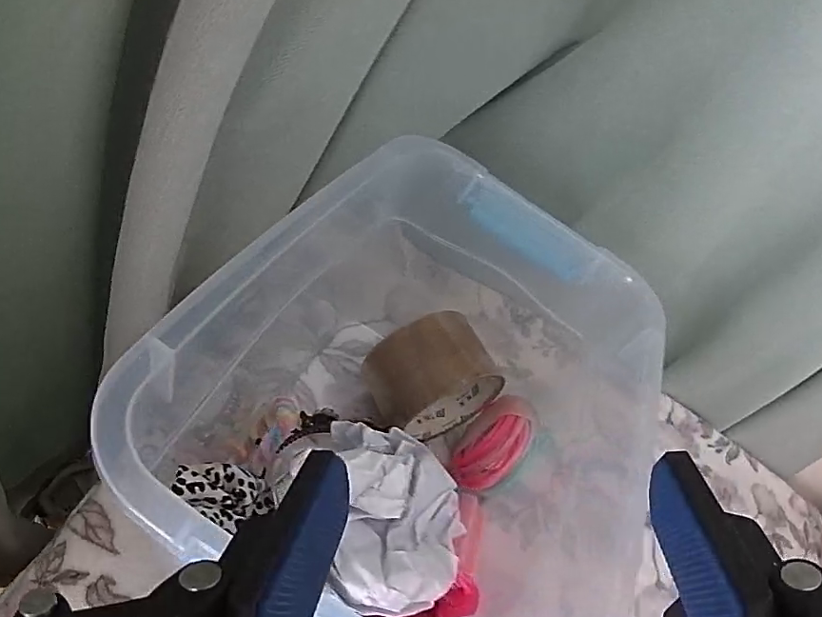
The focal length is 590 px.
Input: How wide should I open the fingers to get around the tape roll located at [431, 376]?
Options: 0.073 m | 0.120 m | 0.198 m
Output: 0.073 m
